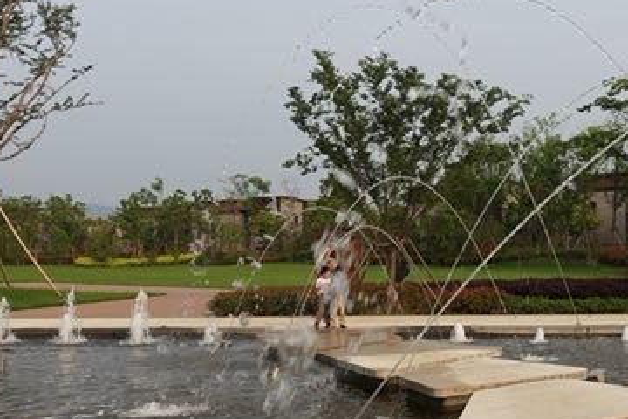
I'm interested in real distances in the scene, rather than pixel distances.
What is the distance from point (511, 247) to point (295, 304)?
2652cm

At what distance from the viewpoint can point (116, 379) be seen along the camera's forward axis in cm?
1423

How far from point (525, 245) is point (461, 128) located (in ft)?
88.2

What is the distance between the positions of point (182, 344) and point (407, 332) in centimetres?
508

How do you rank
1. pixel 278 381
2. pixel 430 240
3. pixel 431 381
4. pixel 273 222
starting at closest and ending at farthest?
1. pixel 431 381
2. pixel 278 381
3. pixel 430 240
4. pixel 273 222

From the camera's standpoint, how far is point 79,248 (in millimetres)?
69343

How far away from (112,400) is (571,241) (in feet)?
145

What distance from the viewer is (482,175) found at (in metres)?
29.5

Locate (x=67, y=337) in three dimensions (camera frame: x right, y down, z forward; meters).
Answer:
(-5.53, 2.91, 20.77)

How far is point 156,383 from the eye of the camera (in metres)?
13.8

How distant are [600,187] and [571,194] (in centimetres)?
600

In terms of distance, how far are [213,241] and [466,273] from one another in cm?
2867

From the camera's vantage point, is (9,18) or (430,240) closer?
(9,18)

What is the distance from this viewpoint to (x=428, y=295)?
26.4 m

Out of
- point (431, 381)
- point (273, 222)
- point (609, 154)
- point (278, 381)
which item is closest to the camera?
point (431, 381)

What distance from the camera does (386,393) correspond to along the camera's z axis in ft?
40.0

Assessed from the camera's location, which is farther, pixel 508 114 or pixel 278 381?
pixel 508 114

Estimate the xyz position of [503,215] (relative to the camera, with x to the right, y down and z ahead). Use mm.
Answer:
(9640, 322, 43110)

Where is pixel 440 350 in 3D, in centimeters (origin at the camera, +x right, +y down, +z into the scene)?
(211, 234, 1422)

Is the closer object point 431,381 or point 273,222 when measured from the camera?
point 431,381

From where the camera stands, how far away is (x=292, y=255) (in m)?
55.6

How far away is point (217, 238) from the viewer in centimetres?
6426

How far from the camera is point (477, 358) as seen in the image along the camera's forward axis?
13314 millimetres
